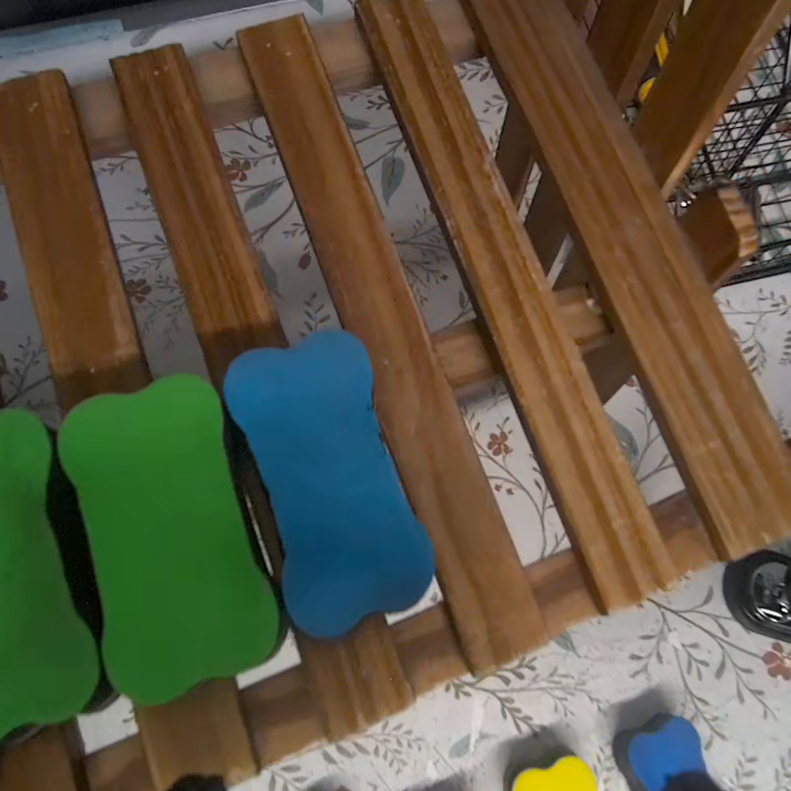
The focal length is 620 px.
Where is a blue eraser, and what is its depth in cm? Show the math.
Pixel: (358, 550)
Edges: (292, 348), (370, 614)
Span in pixels = √((370 - 292)² + (614 - 348)²) = 277 px
Physical span ≈ 6.7 cm
Depth = focal length · physical span / span in pixels = 620 · 6.7 / 277 = 15.0 cm
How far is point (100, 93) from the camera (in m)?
0.20
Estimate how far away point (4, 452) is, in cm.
14.7
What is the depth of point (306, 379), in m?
0.16
